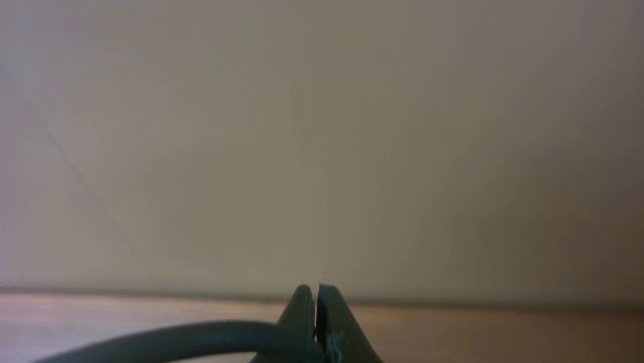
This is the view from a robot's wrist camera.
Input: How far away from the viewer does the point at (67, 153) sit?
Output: 31.3 cm
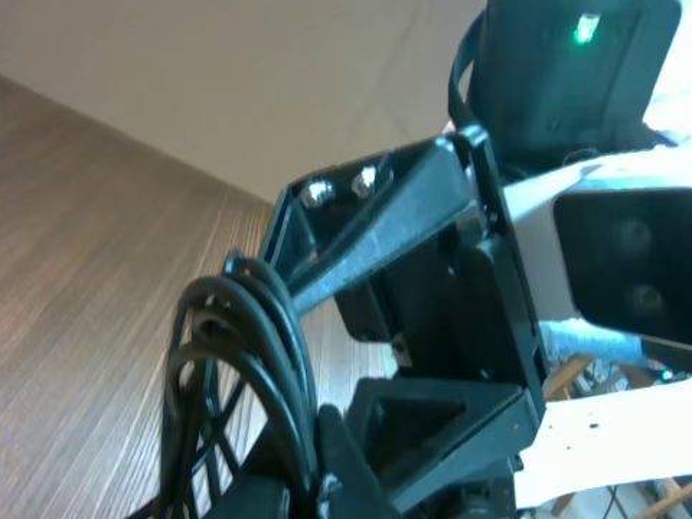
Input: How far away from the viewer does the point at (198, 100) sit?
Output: 73.7 cm
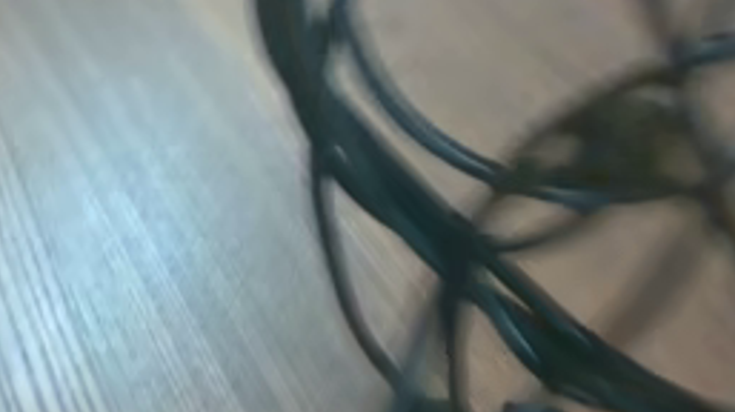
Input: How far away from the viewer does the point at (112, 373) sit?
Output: 35.3 cm
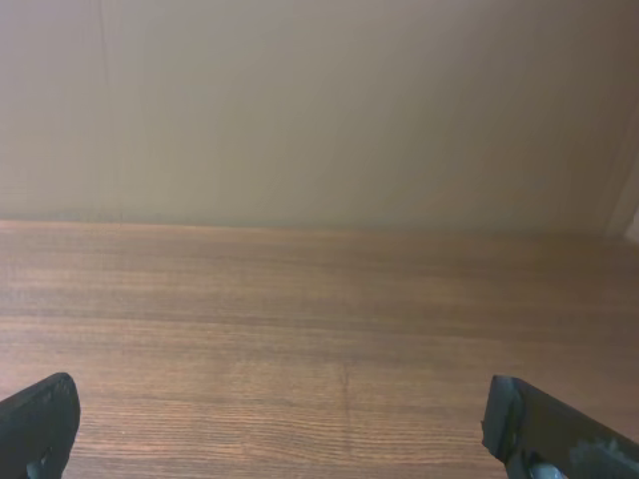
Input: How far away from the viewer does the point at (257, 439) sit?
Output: 30.3 cm
